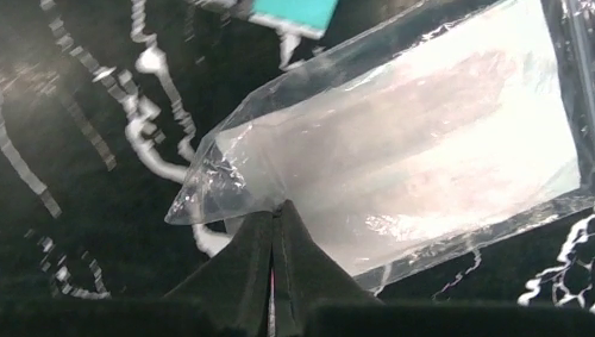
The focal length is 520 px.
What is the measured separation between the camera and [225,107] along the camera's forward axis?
149 mm

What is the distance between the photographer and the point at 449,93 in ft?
0.458

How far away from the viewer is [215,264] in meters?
0.096

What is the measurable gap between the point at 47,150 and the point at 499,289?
15.8 centimetres

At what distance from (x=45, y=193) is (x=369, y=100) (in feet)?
0.359

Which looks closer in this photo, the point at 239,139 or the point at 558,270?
the point at 239,139

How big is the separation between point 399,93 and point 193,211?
7.6cm

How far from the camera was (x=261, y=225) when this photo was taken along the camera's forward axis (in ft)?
0.405

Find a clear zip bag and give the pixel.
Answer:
(440, 126)

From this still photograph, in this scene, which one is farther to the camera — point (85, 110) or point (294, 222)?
point (85, 110)

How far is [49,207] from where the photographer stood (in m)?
0.171

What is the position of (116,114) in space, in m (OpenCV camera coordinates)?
(-0.054, -0.016, 0.151)

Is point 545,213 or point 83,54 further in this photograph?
point 545,213

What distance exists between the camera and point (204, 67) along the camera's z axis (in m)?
0.142

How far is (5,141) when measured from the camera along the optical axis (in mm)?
157

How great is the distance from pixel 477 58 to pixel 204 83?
74 mm

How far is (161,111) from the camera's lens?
15.0 centimetres

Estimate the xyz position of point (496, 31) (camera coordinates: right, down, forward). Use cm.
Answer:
(5.1, -3.5, 13.1)
